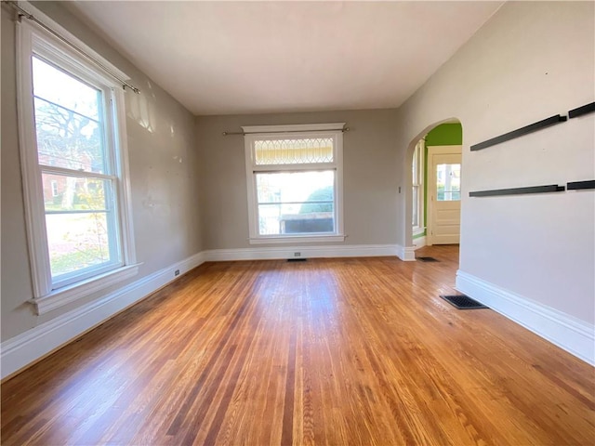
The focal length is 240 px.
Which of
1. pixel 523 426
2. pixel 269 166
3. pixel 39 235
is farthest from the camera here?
pixel 269 166

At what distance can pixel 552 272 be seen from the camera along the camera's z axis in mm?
1713

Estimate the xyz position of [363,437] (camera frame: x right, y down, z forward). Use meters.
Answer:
(0.29, 0.94, 1.06)

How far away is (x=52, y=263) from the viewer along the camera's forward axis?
186 centimetres

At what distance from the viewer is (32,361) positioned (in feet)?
5.33

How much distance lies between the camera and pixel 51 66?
1902 mm

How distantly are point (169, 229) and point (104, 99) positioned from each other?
5.53 ft

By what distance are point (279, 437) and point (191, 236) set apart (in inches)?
143

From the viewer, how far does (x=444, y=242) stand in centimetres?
557

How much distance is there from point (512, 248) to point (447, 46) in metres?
2.15

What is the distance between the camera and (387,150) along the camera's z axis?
4.46m

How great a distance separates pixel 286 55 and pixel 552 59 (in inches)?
87.2

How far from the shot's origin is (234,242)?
15.3 ft

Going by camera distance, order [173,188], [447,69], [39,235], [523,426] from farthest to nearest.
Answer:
[173,188]
[447,69]
[39,235]
[523,426]

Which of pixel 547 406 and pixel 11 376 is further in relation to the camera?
pixel 11 376

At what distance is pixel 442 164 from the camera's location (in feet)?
17.9

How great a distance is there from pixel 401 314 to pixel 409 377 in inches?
34.2

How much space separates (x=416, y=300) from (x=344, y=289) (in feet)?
2.58

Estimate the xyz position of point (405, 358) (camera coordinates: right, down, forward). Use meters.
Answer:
(0.72, 0.90, 1.59)

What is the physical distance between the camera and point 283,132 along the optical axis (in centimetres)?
442

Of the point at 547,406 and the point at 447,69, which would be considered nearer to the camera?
the point at 547,406

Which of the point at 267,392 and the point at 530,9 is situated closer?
the point at 267,392

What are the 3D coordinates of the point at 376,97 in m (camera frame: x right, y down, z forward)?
(1.26, -1.99, 3.81)
